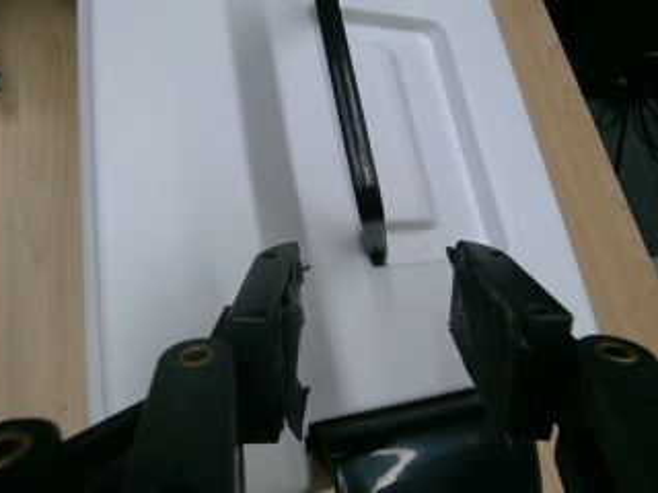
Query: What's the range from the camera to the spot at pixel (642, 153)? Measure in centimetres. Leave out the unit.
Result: 147.7
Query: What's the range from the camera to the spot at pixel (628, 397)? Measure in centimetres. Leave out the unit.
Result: 5.9
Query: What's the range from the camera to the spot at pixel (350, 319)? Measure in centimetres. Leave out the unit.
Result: 14.9
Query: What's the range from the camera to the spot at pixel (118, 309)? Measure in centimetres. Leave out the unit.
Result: 12.0
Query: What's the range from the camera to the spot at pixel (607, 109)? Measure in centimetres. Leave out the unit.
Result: 148.5
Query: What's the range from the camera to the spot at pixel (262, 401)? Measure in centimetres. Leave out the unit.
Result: 7.4
